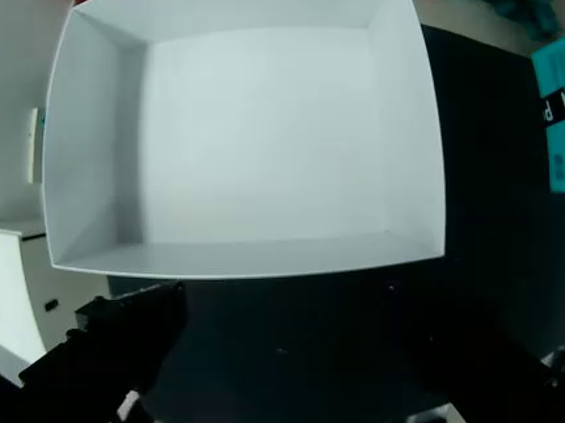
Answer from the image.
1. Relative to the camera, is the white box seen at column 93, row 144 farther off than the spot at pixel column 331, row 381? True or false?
False
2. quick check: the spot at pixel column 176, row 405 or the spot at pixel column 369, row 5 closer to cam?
spot at pixel column 369, row 5
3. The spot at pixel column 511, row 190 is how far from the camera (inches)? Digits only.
13.6
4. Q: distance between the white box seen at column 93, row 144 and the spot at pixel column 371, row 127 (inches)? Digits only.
14.2
